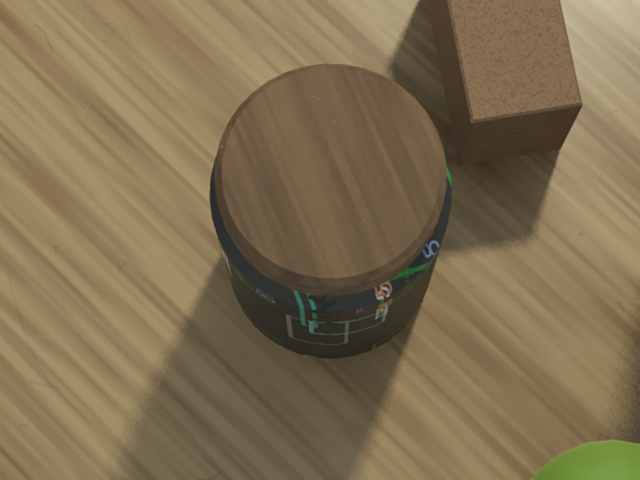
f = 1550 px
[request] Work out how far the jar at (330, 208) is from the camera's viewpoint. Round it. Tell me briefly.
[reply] Maybe 40 cm.
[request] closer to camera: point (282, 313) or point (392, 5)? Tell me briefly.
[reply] point (282, 313)
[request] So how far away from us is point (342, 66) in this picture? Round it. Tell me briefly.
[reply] Its depth is about 41 cm.
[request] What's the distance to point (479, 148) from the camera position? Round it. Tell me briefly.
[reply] 49 cm or so.
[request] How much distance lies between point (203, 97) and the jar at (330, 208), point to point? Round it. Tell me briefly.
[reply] About 13 cm.
